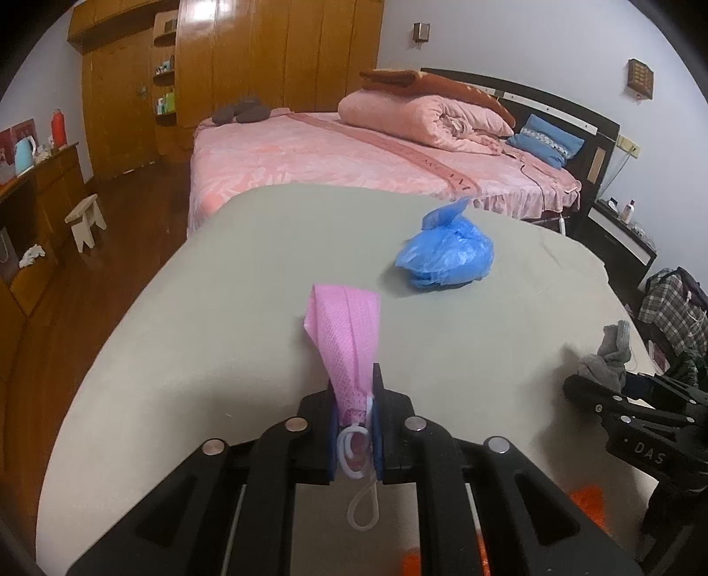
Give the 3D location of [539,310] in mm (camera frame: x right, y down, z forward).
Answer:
(170, 8, 207)

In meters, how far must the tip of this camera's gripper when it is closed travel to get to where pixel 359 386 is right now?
0.031

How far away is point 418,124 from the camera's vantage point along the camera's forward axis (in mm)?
823

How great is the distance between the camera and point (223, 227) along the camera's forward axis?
9.85 inches

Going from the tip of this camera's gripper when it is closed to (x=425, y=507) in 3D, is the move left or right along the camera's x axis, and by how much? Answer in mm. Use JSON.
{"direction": "right", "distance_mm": 17}

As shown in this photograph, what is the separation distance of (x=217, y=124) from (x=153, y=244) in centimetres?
78.2

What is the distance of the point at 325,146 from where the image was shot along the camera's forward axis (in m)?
0.732

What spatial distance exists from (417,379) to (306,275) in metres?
0.113

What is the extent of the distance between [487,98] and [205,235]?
126.4cm

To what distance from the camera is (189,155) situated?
215.5cm

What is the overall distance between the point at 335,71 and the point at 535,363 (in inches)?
132.29

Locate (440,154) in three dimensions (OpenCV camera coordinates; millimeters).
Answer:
(311, -527, 832)

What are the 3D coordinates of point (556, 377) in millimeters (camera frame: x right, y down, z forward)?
(152, 57, 156)

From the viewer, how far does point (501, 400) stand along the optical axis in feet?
0.472

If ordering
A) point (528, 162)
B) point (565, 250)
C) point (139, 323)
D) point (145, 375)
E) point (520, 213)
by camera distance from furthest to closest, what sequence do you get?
point (528, 162)
point (520, 213)
point (565, 250)
point (139, 323)
point (145, 375)

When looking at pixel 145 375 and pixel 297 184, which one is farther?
pixel 297 184

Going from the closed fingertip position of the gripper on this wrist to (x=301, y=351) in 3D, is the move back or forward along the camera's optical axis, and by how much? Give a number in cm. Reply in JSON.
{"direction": "forward", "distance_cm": 2.8}

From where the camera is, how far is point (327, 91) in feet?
7.831

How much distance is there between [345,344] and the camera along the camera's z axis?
0.370ft

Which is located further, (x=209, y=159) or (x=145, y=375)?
(x=209, y=159)

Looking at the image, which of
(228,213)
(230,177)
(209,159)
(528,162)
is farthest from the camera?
(528,162)

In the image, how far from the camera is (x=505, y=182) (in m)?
0.772

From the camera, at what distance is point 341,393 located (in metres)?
0.098

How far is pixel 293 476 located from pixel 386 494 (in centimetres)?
6.9

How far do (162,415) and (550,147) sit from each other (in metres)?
1.905

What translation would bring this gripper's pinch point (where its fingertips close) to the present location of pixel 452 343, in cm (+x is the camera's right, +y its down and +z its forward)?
(6.7, -0.7, 4.3)
